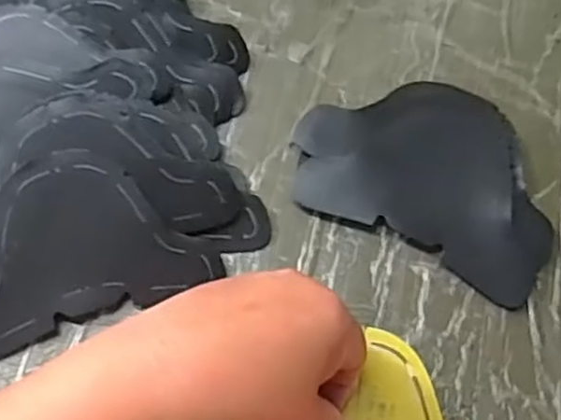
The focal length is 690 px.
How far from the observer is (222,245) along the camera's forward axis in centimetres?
36.4

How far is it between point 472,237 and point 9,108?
0.249 meters

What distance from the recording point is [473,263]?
1.201 ft

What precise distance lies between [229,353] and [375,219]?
0.143 metres

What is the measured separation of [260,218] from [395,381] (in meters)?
0.110

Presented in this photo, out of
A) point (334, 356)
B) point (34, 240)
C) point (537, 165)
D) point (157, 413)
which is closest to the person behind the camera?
point (157, 413)

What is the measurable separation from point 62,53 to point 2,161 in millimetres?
67

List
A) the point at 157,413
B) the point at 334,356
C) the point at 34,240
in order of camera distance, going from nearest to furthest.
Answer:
the point at 157,413
the point at 334,356
the point at 34,240

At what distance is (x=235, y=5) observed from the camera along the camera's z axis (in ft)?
1.415

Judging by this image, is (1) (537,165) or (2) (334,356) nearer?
(2) (334,356)

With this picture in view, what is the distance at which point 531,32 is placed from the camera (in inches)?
16.89

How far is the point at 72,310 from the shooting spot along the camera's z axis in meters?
0.348

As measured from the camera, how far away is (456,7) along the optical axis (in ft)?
1.421

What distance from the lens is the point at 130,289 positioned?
351 mm

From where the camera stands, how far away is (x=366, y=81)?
16.27 inches

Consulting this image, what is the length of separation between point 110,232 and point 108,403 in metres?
0.123

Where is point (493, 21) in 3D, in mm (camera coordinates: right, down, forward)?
(133, -118, 431)

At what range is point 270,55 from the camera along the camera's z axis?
42.0cm

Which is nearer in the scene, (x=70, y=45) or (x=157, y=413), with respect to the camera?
(x=157, y=413)

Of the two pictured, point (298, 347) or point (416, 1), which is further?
point (416, 1)

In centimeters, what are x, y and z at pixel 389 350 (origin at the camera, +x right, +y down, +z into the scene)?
(5.5, 7.1, 35.0)

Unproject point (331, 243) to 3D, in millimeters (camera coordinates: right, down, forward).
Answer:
(28, 18, 376)

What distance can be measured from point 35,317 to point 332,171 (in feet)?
0.566
